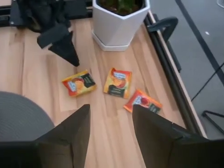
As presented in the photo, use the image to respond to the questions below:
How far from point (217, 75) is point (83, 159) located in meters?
1.72

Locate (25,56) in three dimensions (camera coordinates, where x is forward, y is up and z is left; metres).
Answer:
(0.416, 0.080, 0.249)

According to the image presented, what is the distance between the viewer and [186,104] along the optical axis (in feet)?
1.27

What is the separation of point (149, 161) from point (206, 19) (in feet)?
7.10

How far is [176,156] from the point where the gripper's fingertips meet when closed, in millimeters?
55

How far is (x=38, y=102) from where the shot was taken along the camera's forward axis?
363 millimetres

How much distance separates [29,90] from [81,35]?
227mm

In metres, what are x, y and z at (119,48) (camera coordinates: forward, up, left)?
(0.442, 0.102, -0.021)

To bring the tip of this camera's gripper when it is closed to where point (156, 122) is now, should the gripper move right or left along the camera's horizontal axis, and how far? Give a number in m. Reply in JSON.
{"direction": "right", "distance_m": 0.021}

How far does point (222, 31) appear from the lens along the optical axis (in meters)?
1.75

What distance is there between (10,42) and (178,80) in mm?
494

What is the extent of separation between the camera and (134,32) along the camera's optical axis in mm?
404

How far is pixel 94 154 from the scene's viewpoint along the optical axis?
32.8 centimetres

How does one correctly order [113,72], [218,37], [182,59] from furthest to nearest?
[218,37] > [182,59] > [113,72]

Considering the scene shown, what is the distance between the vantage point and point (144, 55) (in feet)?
1.50

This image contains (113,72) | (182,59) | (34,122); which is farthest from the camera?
(182,59)

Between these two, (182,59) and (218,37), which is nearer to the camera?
(182,59)

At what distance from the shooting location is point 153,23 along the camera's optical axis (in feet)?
1.62

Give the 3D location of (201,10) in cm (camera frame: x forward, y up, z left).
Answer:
(188.2, 87.7, -105.9)

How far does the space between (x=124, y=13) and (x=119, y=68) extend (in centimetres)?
14.2

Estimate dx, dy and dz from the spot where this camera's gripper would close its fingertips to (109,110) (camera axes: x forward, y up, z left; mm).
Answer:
(266, -46, 7)

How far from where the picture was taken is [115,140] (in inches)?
13.62

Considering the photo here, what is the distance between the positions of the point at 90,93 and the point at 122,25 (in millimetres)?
182

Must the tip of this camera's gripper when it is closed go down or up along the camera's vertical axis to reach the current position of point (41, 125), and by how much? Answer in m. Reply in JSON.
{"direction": "down", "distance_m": 0.077}

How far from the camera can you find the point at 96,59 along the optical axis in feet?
1.43

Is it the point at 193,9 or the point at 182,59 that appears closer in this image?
the point at 182,59

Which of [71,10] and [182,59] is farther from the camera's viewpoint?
[182,59]
